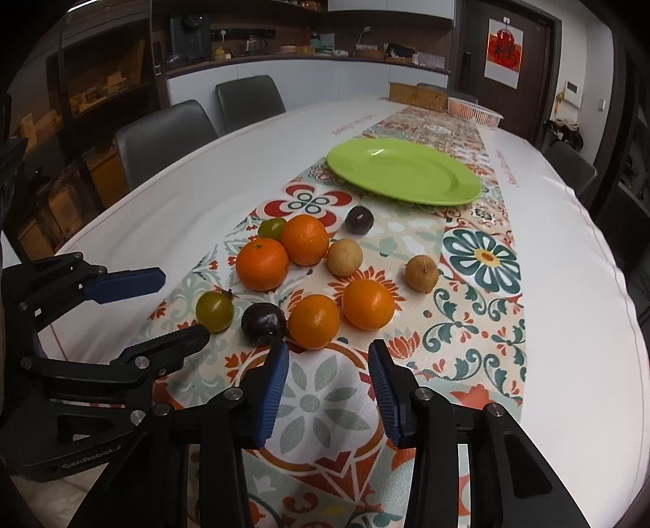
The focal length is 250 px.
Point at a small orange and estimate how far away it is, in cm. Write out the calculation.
Pixel: (369, 305)
Opposite edges: (348, 285), (386, 323)
Span in the image = √((386 − 348)² + (323 − 285)²) = 54 px
True span ≈ 3.5 cm
Depth = focal length × true span / span in the image = 250 × 3.5 / 54 = 16.2 cm
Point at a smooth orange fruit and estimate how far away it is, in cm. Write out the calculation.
Pixel: (315, 319)
Opposite edges: (302, 346), (326, 296)
Span in the image = √((326 − 302)² + (346 − 296)²) = 55 px
True span ≈ 3.3 cm
Depth = focal length × true span / span in the image = 250 × 3.3 / 55 = 15.0 cm
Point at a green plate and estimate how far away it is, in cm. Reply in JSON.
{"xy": [398, 169], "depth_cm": 32.6}
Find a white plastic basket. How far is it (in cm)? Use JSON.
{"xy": [461, 109], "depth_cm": 73.4}
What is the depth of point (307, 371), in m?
0.146
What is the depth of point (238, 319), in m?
0.170
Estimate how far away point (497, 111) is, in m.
1.522
